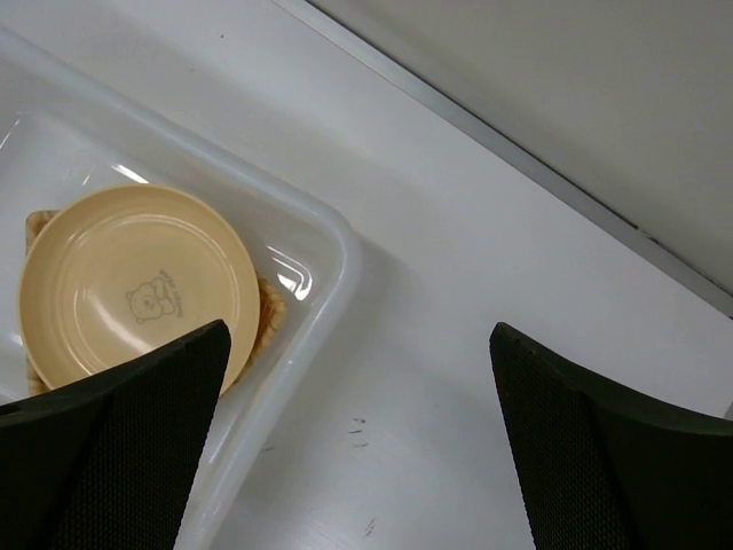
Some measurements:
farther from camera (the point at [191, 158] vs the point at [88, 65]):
The point at [88, 65].
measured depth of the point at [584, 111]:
38 centimetres.
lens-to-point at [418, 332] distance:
43 centimetres.
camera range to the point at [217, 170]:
31 centimetres.
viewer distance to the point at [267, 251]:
42 centimetres.
